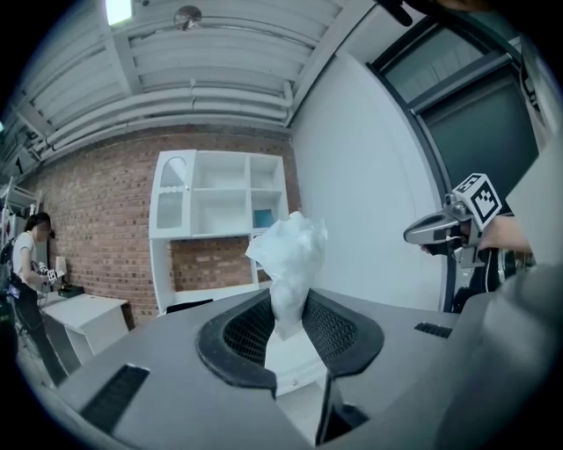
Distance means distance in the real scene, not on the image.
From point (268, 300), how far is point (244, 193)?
3.342 feet

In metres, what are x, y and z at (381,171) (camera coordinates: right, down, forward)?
(0.596, -0.325, 0.683)

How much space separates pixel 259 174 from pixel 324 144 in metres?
0.688

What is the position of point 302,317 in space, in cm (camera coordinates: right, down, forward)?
(1.6, 8.3, 10.4)

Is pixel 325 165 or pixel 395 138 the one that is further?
pixel 325 165

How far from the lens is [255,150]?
4.497ft

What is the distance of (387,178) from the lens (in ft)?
2.146

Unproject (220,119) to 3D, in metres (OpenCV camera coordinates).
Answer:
(-0.737, -1.220, 1.214)

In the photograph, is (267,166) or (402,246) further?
(267,166)

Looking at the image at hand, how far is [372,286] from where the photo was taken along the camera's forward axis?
75.5cm

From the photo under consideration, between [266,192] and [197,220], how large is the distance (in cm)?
59.4

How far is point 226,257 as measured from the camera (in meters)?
1.120

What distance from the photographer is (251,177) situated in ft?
4.073

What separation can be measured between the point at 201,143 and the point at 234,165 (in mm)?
526

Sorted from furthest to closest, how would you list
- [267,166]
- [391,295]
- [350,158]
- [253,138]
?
[253,138] > [267,166] > [350,158] > [391,295]

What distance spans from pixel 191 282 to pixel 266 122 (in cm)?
184.1

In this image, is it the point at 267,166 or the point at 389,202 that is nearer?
the point at 389,202

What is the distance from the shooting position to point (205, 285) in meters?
1.013

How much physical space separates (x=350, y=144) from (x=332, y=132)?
0.855 feet

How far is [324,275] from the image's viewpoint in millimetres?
1190

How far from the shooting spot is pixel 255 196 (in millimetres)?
1119

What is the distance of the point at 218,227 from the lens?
1069 mm

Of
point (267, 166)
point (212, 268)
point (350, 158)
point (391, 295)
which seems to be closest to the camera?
point (391, 295)
